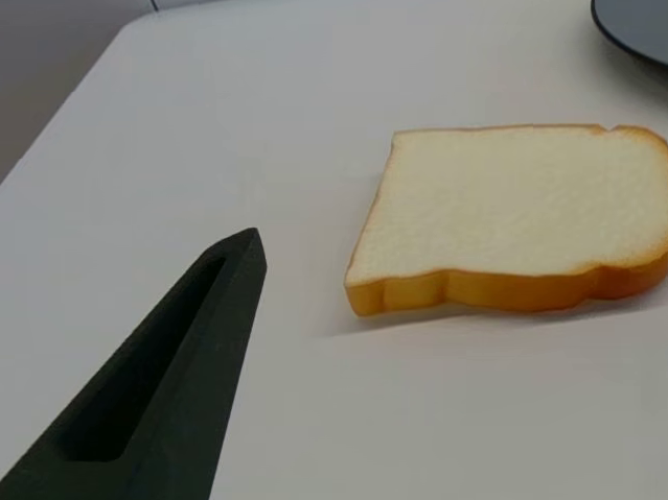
1. Is the spot at (325, 95) nearer the camera than the spot at (58, 497) is? (yes/no)
no
2. depth from camera for the spot at (424, 180)
I need it in cm.
30.9
3. Let me know the depth of the spot at (230, 120). I need it in cm.
45.2
4. In this picture, how far from the camera is the spot at (35, 485) in cm?
7.6
5. Which one is more in the foreground, the spot at (494, 332) or the spot at (12, 95)?
spot at (494, 332)
6. Estimate the real-world distance between the spot at (424, 180) and the spot at (230, 120). I need it in cm.
18.4
